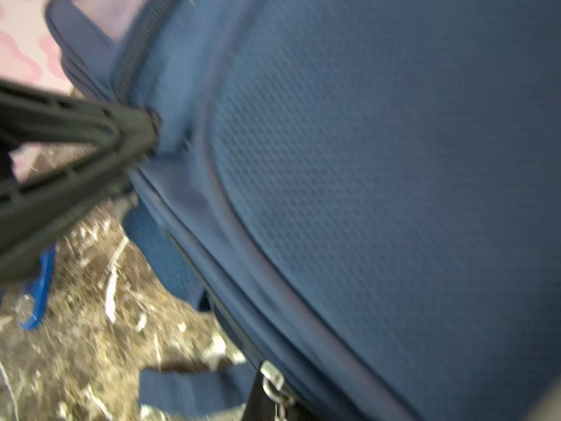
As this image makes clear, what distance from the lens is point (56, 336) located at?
0.822 feet

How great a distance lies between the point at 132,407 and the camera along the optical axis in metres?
0.194

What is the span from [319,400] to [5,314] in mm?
361

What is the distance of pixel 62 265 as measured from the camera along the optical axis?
276 millimetres

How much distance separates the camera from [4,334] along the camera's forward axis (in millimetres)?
285

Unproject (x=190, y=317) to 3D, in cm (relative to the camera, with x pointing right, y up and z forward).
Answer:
(-7.5, -8.3, 19.5)

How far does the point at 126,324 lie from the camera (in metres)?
0.218

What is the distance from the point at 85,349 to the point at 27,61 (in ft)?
1.472

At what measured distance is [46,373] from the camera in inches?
9.53

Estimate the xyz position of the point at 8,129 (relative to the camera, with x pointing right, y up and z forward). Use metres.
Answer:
(-0.109, 0.030, 0.094)

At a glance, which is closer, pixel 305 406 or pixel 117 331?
pixel 305 406

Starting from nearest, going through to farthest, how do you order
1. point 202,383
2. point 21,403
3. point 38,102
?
point 38,102 < point 202,383 < point 21,403

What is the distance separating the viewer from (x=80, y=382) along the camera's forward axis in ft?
0.729

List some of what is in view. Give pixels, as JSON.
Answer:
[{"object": "mesh panel", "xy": [418, 182]}]

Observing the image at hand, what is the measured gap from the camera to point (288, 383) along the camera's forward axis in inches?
2.82

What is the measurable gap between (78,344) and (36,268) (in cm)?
19.4
